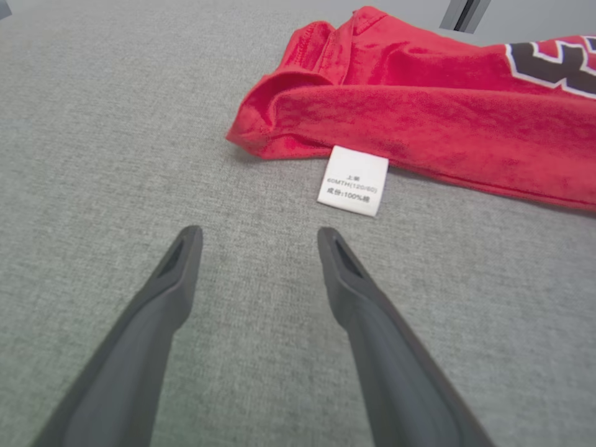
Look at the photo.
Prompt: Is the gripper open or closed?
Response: It is open.

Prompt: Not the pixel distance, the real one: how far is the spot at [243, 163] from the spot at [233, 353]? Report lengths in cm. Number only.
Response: 8.5

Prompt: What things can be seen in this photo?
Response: A red garment, a white tag, a grey surface and two dark gripper fingers.

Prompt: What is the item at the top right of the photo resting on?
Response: The red garment is resting on a grey fabric-like surface.

